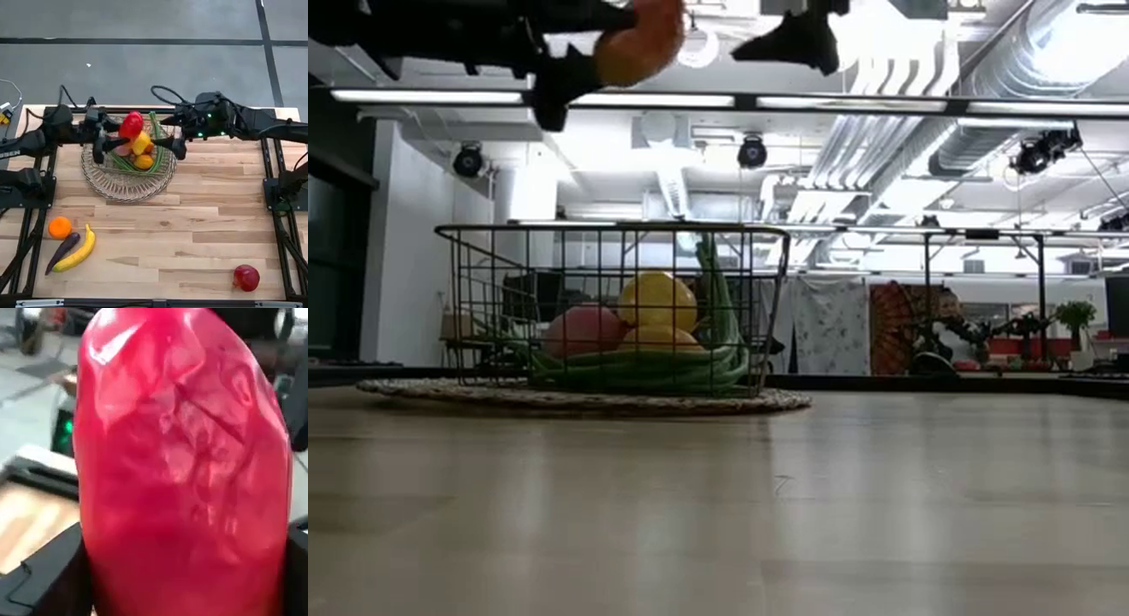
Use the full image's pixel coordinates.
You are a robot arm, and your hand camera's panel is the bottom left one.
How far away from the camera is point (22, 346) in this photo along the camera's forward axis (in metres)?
5.343

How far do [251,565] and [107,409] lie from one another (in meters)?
0.048

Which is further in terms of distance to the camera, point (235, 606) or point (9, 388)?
point (9, 388)

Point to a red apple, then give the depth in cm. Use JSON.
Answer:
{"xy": [181, 474], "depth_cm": 7.7}

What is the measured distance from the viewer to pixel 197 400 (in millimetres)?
79

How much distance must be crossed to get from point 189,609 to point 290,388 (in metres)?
0.226

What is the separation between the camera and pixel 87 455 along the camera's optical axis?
0.271 feet

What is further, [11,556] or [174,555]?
[11,556]

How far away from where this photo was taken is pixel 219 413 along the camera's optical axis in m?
0.080

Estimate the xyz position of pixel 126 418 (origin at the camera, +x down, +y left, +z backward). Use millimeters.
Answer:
(-9, 6, -78)

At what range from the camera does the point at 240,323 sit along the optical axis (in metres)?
0.246

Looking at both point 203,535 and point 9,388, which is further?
point 9,388

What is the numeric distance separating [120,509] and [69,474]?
0.686 m

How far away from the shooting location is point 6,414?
10.943 ft

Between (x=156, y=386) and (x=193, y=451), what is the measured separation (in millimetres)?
17

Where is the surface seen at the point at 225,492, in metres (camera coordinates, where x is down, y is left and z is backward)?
(0.007, -0.016, -0.079)

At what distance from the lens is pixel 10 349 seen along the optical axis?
5.378 meters

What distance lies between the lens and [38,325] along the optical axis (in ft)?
17.587
